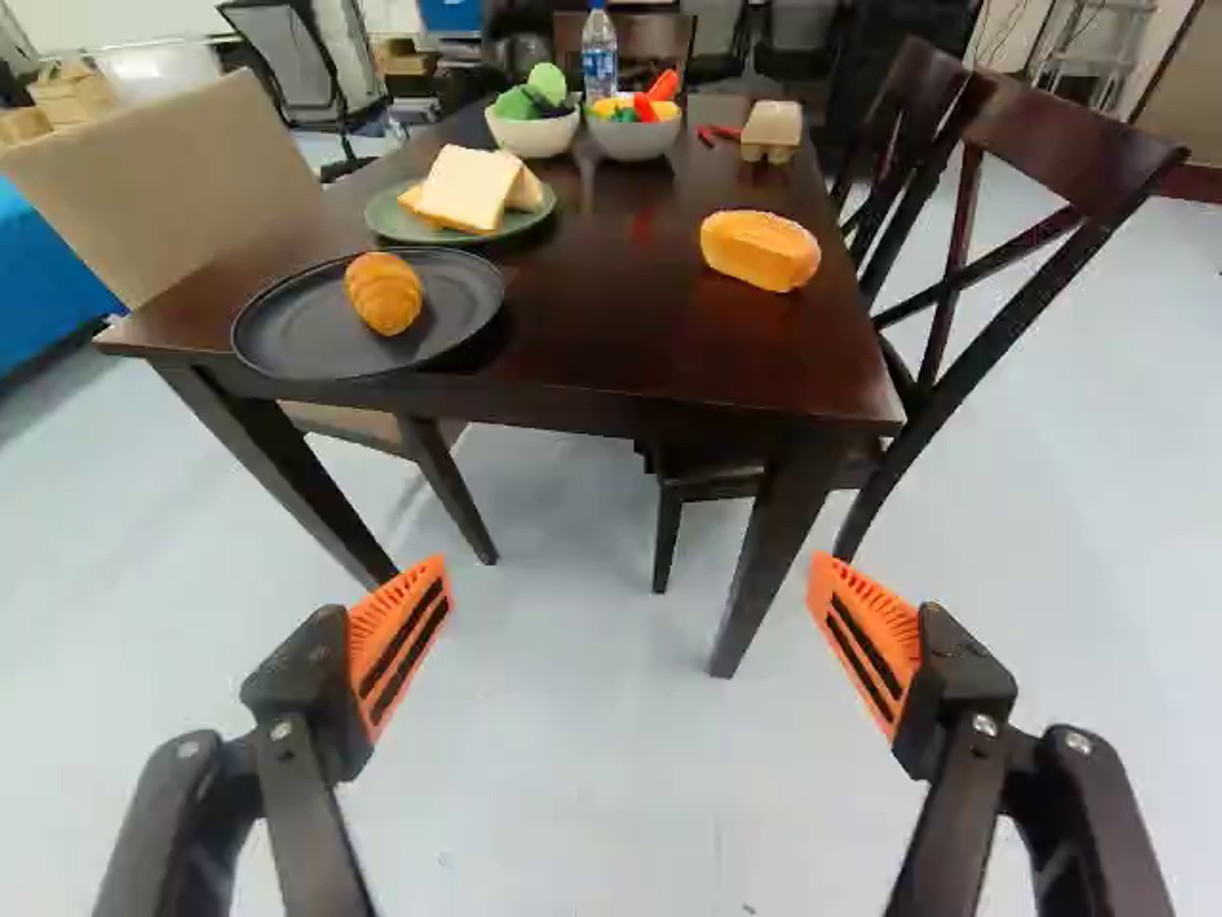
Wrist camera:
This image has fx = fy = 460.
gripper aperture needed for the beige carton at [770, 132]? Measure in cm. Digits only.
10.1
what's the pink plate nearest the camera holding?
The nearest plate is black, not pink, and it's holding a croissant.
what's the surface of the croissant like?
It has curved ridges running across it, like rolled layers of pastry.
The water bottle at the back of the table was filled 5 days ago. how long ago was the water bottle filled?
5 days ago
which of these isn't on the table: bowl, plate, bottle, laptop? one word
Laptop
